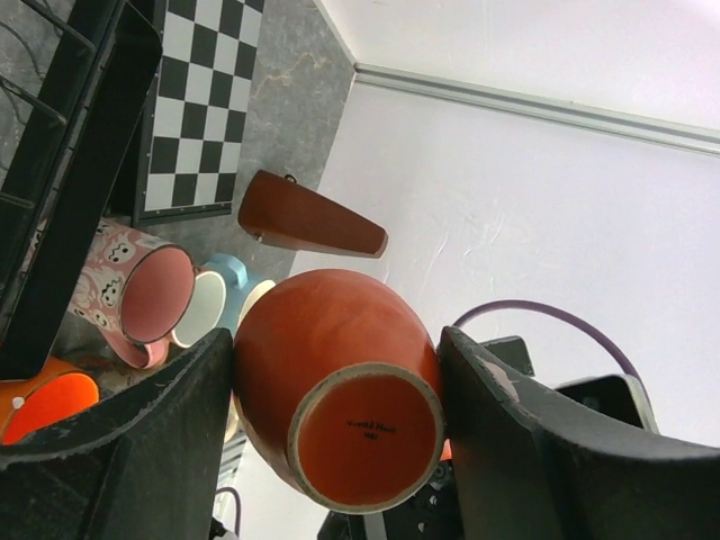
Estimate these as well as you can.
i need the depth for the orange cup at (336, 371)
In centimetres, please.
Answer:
10.6
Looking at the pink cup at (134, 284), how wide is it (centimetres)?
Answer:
8.9
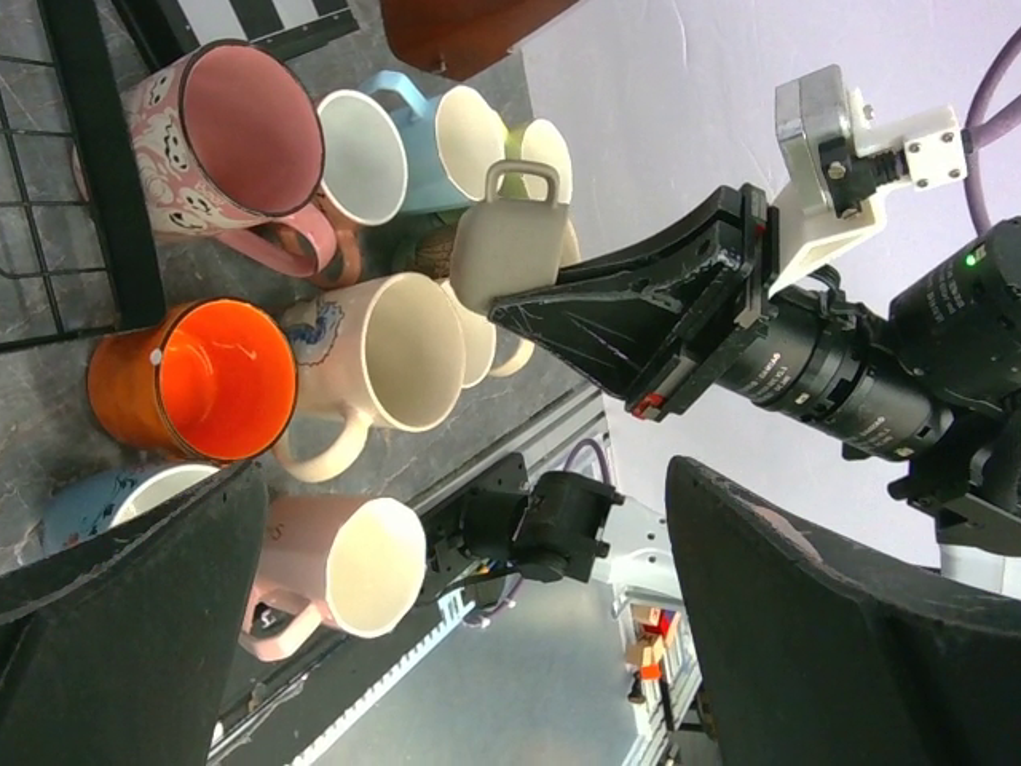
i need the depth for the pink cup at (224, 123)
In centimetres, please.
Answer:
35.4
